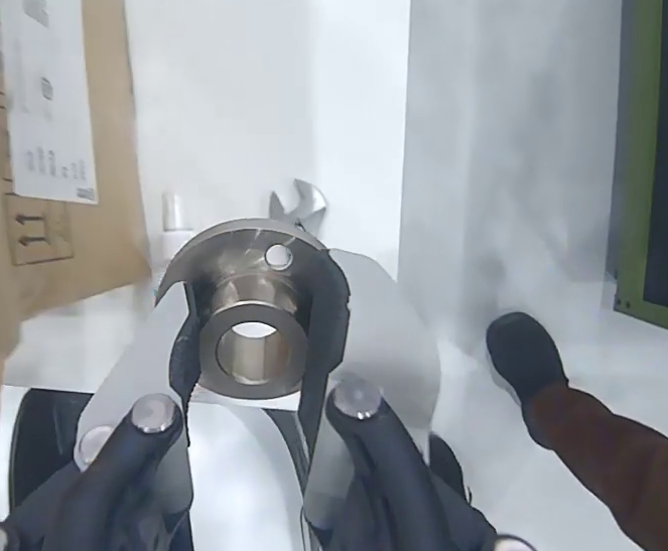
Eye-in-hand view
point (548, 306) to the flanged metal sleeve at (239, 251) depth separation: 79.7 centimeters
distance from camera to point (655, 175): 77.4 centimeters
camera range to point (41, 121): 21.8 centimeters
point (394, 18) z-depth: 31.9 centimeters
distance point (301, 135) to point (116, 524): 29.6 centimeters
